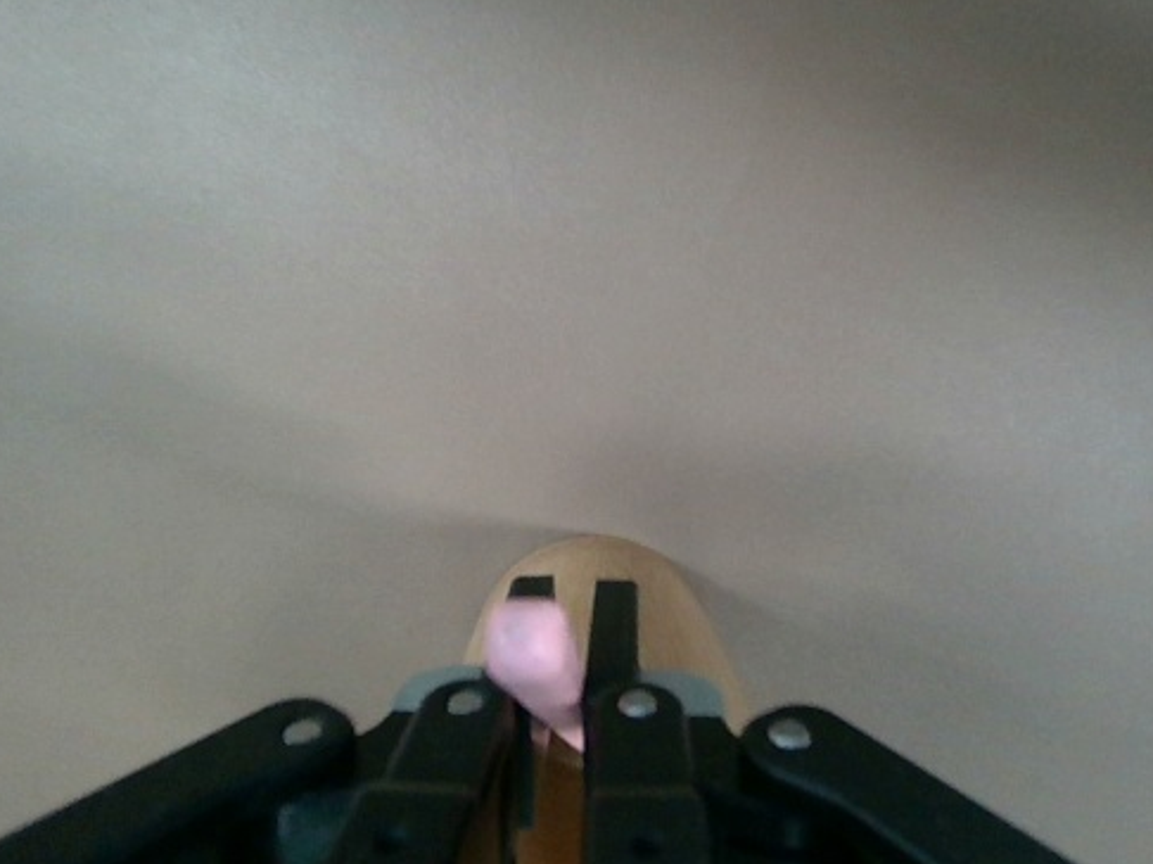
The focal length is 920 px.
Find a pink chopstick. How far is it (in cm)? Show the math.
Position in the image: (530, 665)
Edge pixels: (485, 670), (582, 670)
Apparent span = 582 - 485 = 97 px
True span ≈ 1.4 cm
Distance from the camera = focal length × true span / apparent span = 920 × 1.4 / 97 = 13.3 cm
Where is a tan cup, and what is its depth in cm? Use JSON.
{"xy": [672, 627], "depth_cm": 28.9}
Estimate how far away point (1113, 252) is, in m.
0.32
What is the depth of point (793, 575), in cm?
31.5
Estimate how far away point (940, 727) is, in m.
0.32
